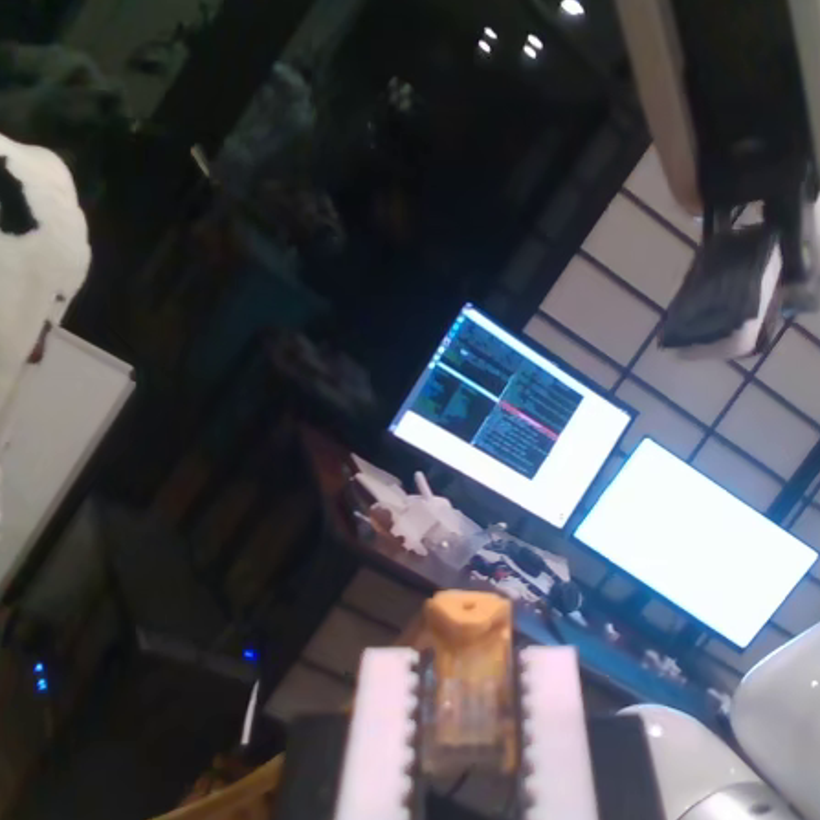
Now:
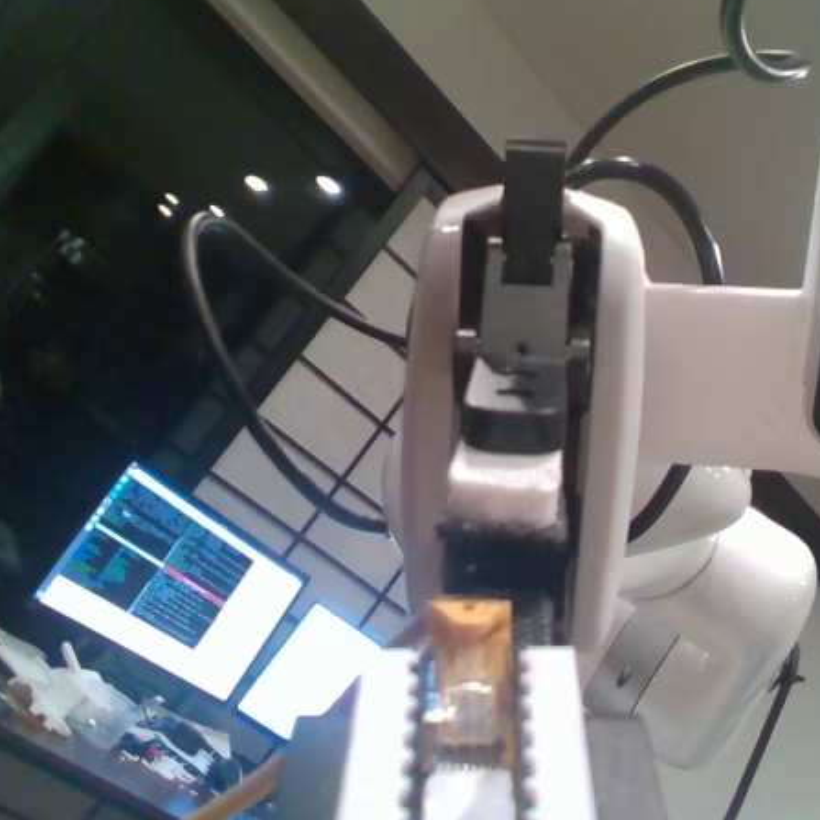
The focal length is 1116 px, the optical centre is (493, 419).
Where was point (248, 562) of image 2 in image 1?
[578, 397]
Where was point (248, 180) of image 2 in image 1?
[564, 4]
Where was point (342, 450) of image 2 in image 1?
[664, 282]
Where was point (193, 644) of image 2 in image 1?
[531, 475]
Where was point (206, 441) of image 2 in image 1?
[533, 280]
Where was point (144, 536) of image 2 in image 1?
[480, 373]
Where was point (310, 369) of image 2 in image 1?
[632, 200]
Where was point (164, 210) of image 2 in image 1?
[483, 45]
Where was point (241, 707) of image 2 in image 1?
[576, 535]
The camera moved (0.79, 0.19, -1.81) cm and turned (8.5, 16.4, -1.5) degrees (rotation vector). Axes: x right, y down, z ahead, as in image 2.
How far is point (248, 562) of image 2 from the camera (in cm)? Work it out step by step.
Match in image 1: (578, 397)
Lens distortion: small
Without the rotation = (578, 397) rotated by (-8.5, -16.4, 1.5) degrees = (252, 564)
Parallax in x = 252 - 248 = 4 px, too small to triangulate
Depth by eye ≈ 222.9 cm
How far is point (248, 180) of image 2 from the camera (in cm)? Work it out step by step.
Match in image 1: (564, 4)
Lens distortion: small
Without the rotation = (564, 4) rotated by (-8.5, -16.4, 1.5) degrees = (252, 176)
Parallax in x = 252 - 248 = 4 px, too small to triangulate
Depth by eye ≈ 321.0 cm
